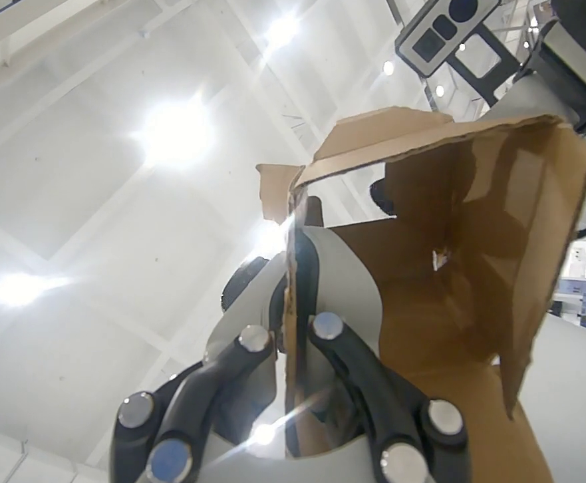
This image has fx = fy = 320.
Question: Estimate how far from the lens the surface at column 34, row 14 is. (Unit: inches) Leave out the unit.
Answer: 96.1

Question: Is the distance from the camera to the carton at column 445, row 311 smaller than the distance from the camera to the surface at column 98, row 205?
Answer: yes

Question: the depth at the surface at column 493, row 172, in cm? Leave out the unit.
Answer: 12.9

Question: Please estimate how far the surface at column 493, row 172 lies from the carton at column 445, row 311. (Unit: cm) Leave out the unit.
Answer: 8.8

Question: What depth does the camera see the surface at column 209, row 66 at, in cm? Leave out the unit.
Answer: 391.7

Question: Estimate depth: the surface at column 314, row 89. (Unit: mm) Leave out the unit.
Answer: 4628

